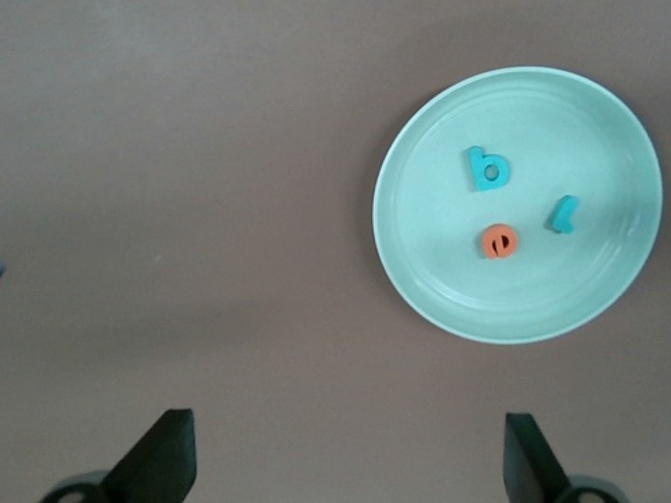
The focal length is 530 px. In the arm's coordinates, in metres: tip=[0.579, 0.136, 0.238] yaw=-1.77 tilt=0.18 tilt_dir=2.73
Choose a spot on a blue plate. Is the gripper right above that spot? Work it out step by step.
Blue plate: at (574, 149)
Spot straight below the gripper: (381, 230)
Offset right in the image ≈ 0.135 m
Offset up in the image ≈ 0.054 m
Image right, in the arm's axes = (cos(yaw), sin(yaw)) = (cos(-1.77), sin(-1.77)) = (-0.198, -0.980)
Image up, in the arm's axes = (-sin(yaw), cos(yaw)) = (0.980, -0.198)
Move = offset right × image right + offset up × image up = 0.135 × (-0.198, -0.980) + 0.054 × (0.980, -0.198) = (0.026, -0.143) m
Target = tip + move = (0.579, 0.136) + (0.026, -0.143) = (0.605, -0.007) m
Length of the move = √(0.026² + (-0.143)²) = 0.145 m
Lined up (within 0.02 m)? 0.145 ≥ 0.02, so no
